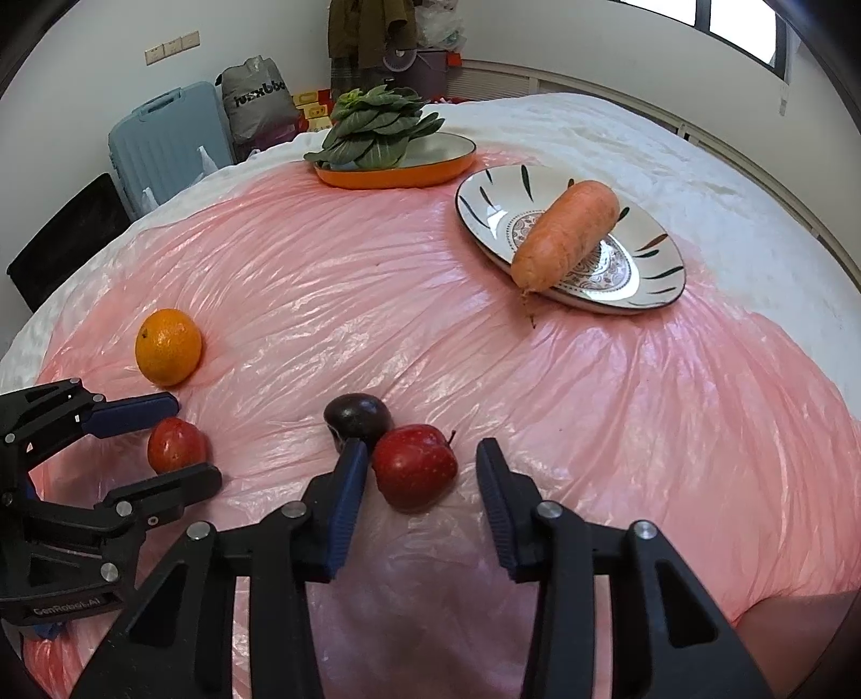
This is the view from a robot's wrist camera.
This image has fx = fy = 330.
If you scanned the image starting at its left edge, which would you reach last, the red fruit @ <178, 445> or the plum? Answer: The plum.
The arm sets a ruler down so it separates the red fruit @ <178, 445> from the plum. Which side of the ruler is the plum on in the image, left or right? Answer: Right.
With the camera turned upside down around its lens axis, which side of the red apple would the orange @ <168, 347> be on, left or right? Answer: Right.
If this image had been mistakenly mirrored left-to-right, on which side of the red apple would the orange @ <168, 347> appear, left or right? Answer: Right.
